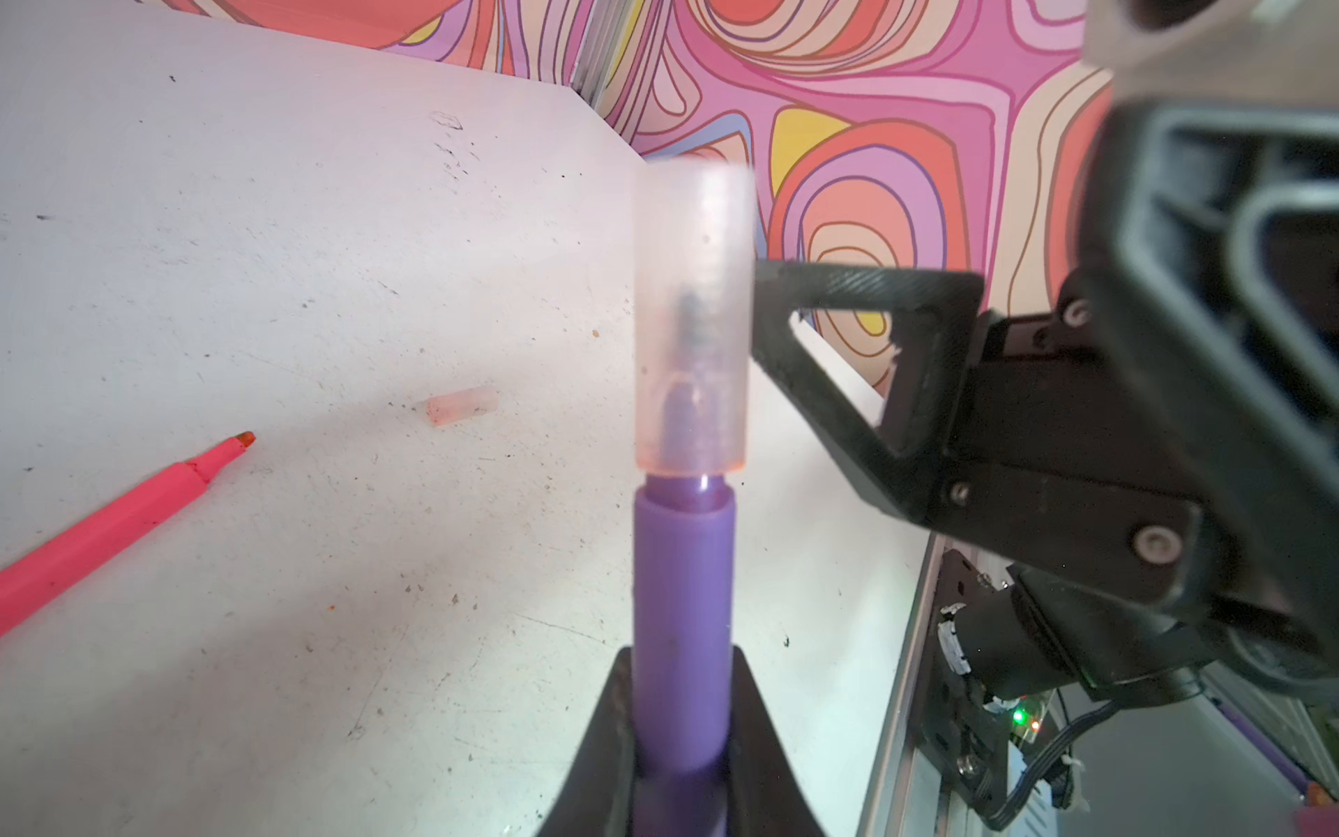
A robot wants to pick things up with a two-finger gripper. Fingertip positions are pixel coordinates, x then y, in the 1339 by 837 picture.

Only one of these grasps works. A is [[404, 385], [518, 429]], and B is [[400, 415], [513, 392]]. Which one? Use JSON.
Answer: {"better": "B", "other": "slips"}

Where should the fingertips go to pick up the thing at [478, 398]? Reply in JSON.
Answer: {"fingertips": [[405, 426], [512, 393]]}

